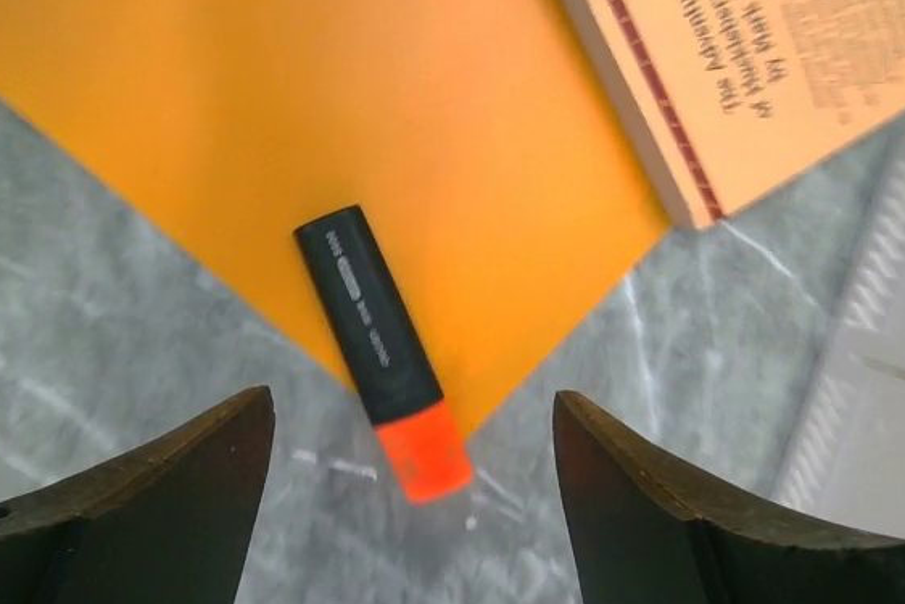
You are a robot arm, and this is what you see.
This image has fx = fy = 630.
Operator: If I flick the orange folder sideways toward whichever left-or-right border of the image is closest, does it go right or left?
Robot: left
Operator: To narrow the gap between the orange folder and the tan book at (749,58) by nudging only the tan book, which side of the tan book do you touch, left or right, in the camera's view?
Robot: right
Operator: Which thirds line would the tan book have to cross the centre of the frame to reach: right or left?
Robot: left
